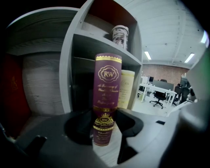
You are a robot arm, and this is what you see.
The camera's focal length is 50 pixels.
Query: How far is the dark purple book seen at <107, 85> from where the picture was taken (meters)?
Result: Approximately 0.075 m.
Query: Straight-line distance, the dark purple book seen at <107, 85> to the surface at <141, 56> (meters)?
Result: Approximately 0.218 m.
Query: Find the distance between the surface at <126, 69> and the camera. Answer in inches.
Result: Approximately 9.5 in.
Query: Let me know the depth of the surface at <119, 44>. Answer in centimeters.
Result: Approximately 16.6 cm.
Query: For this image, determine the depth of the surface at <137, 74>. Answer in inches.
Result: Approximately 7.6 in.
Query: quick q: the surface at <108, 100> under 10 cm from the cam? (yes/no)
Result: Yes.
